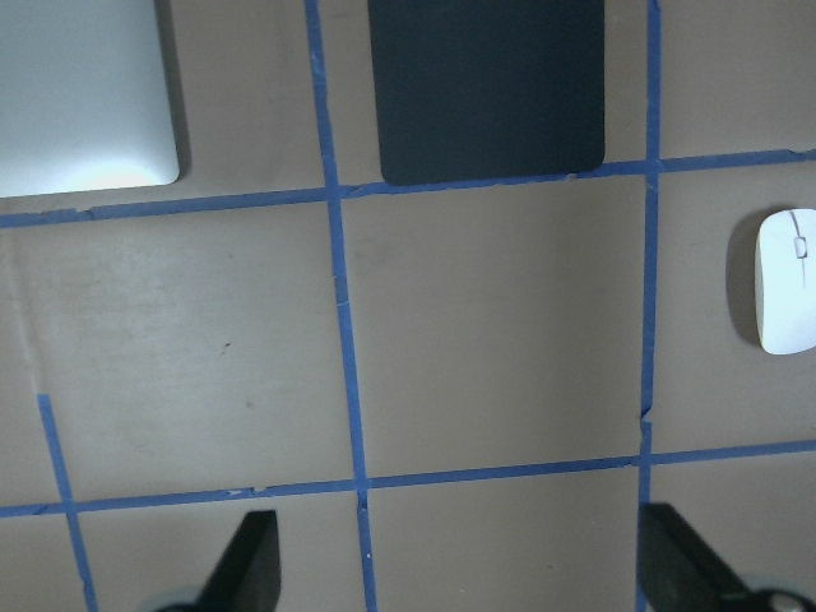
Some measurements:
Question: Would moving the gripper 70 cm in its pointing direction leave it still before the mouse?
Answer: No

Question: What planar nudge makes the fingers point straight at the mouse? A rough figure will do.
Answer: 26 cm right, 7 cm up

